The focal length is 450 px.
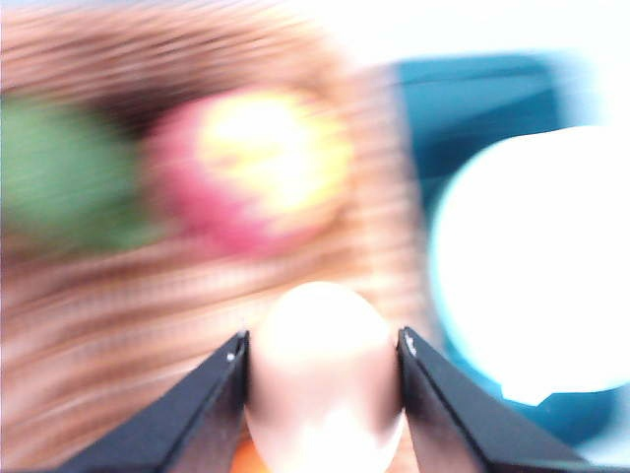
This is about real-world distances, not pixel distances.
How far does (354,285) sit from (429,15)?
204 millimetres

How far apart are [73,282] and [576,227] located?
29.1 cm

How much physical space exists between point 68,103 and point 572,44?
0.34 metres

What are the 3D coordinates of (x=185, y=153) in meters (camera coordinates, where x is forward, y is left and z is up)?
(0.166, 0.053, 0.031)

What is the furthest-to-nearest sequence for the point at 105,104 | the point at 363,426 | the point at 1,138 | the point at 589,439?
the point at 589,439 → the point at 105,104 → the point at 1,138 → the point at 363,426

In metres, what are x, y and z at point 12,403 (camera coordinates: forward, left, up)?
(0.193, 0.136, -0.073)

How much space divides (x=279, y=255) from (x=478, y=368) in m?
0.15

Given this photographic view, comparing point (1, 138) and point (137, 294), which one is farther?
point (137, 294)

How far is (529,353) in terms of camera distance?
268 mm

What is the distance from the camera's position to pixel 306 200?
0.626 ft

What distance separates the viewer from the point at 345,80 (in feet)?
0.68

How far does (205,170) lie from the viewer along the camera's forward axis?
0.545 feet

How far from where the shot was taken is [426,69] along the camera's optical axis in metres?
0.29

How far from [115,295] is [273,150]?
0.356ft

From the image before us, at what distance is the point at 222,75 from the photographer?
0.21 m

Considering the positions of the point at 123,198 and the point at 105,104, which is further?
the point at 105,104

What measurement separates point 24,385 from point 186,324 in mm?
72

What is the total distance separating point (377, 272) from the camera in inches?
8.04

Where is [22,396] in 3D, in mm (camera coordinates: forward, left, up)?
(197, 135, -71)

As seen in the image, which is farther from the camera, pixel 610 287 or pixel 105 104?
pixel 610 287

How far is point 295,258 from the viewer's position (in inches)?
9.38

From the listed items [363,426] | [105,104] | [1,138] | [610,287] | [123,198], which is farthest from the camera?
[610,287]

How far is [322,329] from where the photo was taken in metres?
0.10
